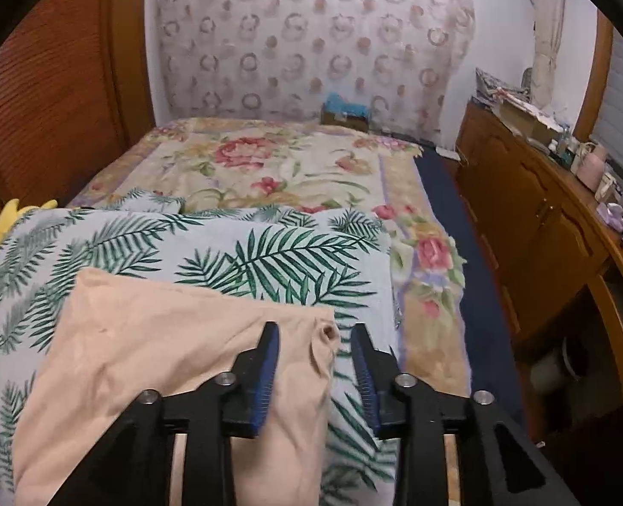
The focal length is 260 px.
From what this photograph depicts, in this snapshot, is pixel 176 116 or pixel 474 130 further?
pixel 176 116

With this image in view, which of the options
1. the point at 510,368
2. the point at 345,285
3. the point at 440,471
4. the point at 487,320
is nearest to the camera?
the point at 440,471

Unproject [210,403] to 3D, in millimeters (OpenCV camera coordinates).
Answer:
(-30, 44, 64)

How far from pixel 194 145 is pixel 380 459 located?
1.249 meters

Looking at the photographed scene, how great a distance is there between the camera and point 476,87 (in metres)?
1.385

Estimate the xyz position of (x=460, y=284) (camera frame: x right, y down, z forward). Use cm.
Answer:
(37.7, 7.8, 59.0)

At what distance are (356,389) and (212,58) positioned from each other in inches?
85.60

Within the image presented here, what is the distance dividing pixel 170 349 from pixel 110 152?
1323 mm

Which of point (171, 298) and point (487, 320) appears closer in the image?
point (171, 298)

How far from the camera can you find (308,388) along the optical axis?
0.470 ft

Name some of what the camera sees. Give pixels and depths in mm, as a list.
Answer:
- floral blanket [278,171]: 899 mm
- garment [150,355]: 141 mm
- wooden cabinet [535,218]: 867 mm

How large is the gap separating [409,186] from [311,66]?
1.277 metres

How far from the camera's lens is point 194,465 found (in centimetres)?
4.1

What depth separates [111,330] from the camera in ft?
0.504

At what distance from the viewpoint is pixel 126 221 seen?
270mm

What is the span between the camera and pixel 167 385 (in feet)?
0.431

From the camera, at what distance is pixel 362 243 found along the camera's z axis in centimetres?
26.9

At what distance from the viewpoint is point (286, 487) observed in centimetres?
10.0
